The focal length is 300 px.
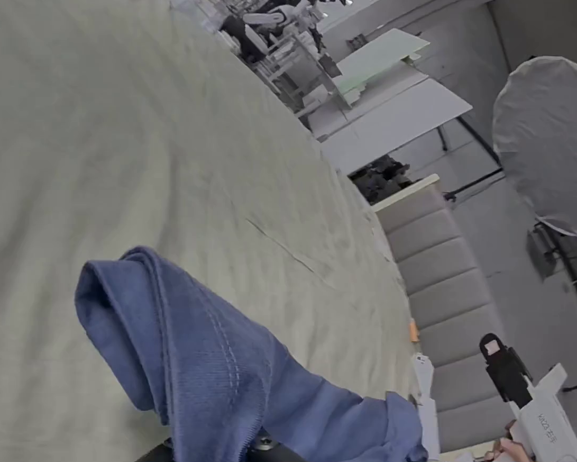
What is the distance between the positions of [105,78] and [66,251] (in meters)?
0.239

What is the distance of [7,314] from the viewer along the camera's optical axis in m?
0.106

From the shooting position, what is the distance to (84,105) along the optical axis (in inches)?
9.16

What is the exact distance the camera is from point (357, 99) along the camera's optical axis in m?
3.757

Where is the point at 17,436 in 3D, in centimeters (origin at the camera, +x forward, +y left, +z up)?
(7.8, 12.8, -9.5)

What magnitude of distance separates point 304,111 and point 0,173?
13.955 feet

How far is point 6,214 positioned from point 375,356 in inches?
25.27

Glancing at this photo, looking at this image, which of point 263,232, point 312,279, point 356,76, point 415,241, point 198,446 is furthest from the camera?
point 356,76

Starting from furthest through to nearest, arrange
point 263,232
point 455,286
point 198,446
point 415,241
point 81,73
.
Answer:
1. point 415,241
2. point 455,286
3. point 263,232
4. point 81,73
5. point 198,446

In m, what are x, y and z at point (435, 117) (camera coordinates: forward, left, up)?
(2.798, -1.520, 1.193)

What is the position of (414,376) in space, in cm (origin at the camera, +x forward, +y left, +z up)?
(85.8, -43.2, -43.8)

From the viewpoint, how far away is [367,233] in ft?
3.639

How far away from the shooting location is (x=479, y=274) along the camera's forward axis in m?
1.089

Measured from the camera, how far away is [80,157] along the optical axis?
20.2cm

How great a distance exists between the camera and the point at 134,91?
0.316m

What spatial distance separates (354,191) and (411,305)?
0.542m

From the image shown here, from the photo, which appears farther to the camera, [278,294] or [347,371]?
[347,371]

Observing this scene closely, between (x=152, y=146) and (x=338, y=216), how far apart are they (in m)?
0.615

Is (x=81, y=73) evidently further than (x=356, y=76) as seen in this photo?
No

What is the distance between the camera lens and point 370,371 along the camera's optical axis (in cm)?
52.5

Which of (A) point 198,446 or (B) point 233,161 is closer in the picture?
(A) point 198,446

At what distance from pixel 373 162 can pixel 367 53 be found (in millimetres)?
2185

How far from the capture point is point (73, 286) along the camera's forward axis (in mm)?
150
